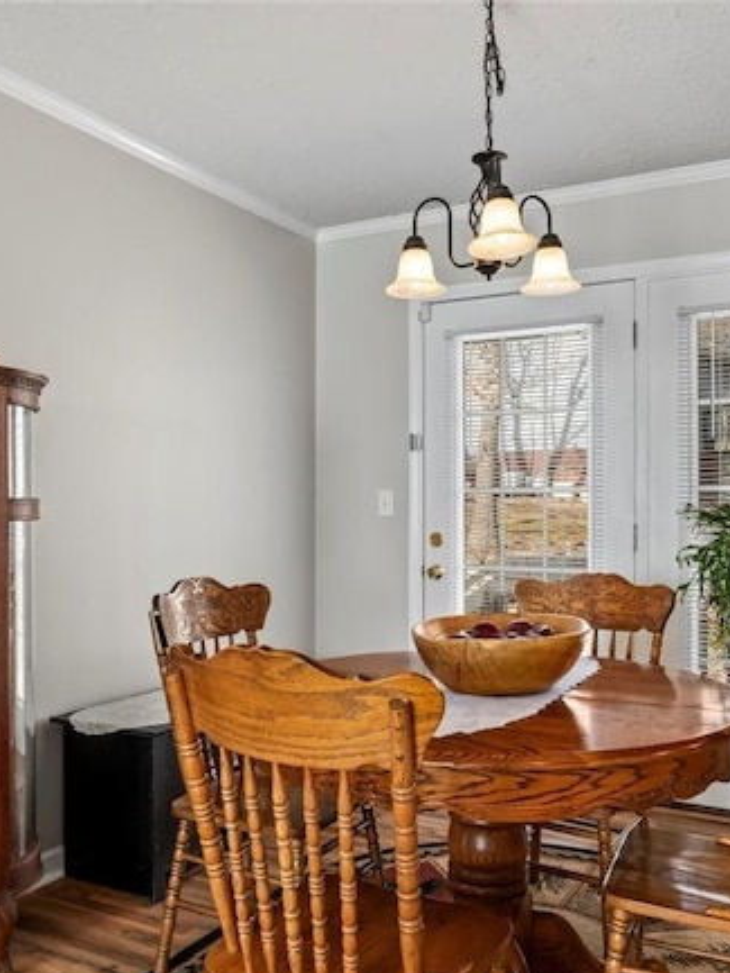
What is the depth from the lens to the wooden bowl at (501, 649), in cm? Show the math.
Edge pixels: (413, 643), (588, 640)
Physical size across the view ≈ 36.0 cm
Size in the image = sqrt((588 - 413)^2 + (643 - 640)^2) = 175 px
Focal length ≈ 900 px
Distance = focal length * physical size / size in the image = 900 * 36.0 / 175 = 185.1 cm
